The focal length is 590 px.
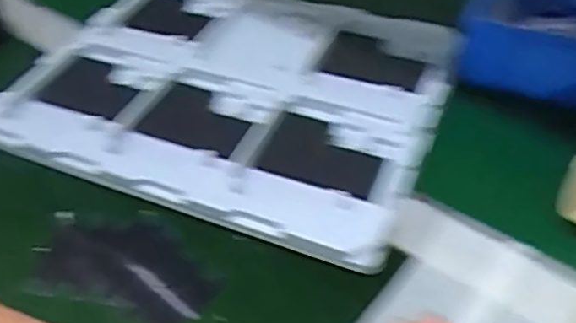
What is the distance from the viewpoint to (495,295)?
0.350 meters

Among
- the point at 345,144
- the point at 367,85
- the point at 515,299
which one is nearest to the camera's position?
the point at 515,299

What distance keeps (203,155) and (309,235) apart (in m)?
0.108

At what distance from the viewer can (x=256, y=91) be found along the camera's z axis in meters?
0.482

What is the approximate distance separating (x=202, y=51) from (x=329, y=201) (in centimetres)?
21.1

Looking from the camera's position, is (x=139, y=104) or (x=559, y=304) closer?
(x=559, y=304)

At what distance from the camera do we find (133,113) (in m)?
0.459

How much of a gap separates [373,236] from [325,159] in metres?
0.092

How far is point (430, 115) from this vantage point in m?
0.458

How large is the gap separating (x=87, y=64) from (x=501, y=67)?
1.160 feet

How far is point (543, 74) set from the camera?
48.8 centimetres

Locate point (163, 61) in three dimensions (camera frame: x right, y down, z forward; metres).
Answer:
(-0.108, -0.087, 0.505)

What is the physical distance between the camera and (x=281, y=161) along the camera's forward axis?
440mm

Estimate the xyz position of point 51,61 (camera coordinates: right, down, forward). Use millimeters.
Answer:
(-207, -89, 503)

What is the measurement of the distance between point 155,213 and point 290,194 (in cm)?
9.3

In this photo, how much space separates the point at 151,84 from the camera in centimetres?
49.6

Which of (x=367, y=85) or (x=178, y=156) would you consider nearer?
(x=178, y=156)

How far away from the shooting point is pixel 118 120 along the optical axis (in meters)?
0.449

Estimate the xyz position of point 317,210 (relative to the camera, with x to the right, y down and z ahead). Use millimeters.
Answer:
(19, 32, 383)

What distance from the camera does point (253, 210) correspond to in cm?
37.6

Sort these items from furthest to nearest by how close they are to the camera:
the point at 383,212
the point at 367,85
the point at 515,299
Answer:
the point at 367,85 → the point at 383,212 → the point at 515,299

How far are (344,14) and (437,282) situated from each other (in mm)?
300

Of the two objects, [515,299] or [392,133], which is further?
[392,133]
